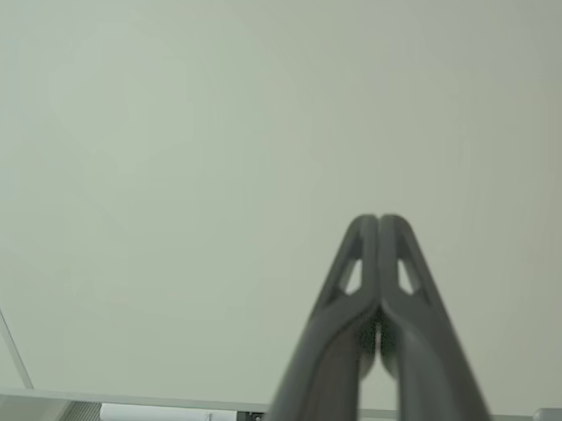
the point at (x=3, y=252) distance to camera	36.2 inches
the point at (x=412, y=16) range from camera	23.4 inches
the point at (x=141, y=398) camera range	41.2 inches
